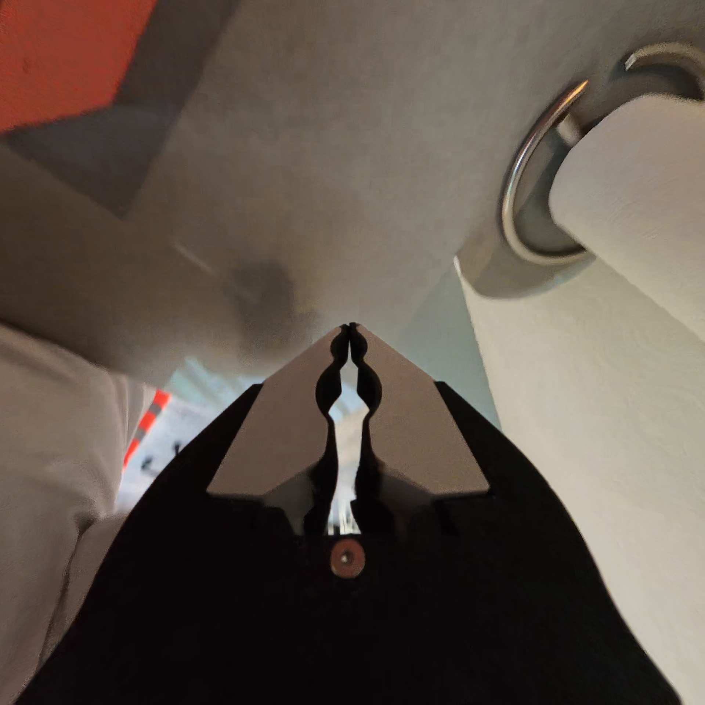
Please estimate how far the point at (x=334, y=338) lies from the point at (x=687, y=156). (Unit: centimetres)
Approximately 18.9 centimetres
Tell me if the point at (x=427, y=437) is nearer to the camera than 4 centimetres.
No
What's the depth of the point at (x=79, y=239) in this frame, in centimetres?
Approximately 22.2 centimetres
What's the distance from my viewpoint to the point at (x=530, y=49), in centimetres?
Approximately 17.2 centimetres
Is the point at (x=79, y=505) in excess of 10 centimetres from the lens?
Yes
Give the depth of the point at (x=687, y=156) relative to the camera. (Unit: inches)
Approximately 5.5 inches
